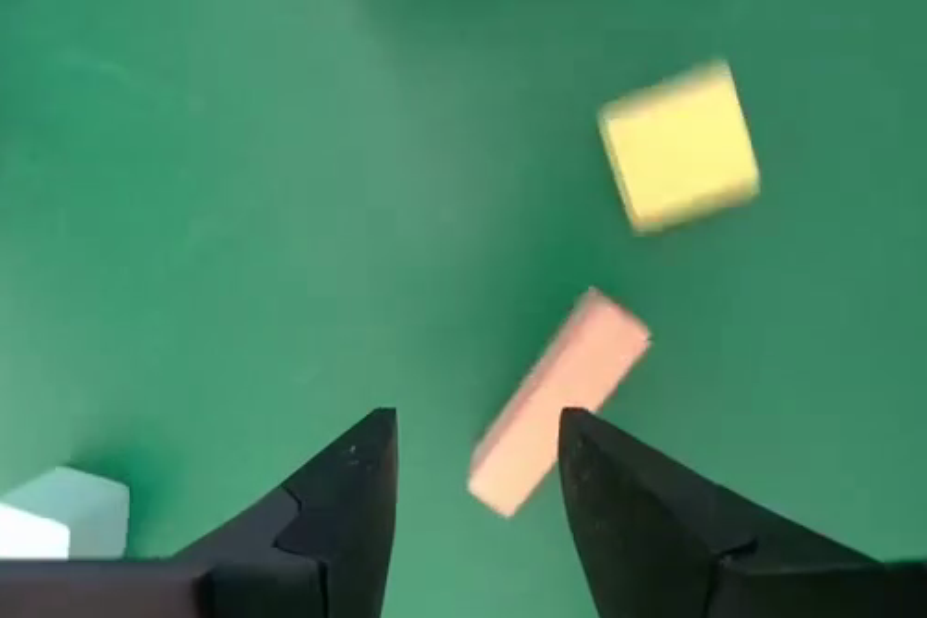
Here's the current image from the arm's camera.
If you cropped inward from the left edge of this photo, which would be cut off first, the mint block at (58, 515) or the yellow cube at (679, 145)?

the mint block

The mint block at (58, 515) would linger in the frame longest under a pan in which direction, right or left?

left

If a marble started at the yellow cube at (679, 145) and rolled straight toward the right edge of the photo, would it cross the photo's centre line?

no

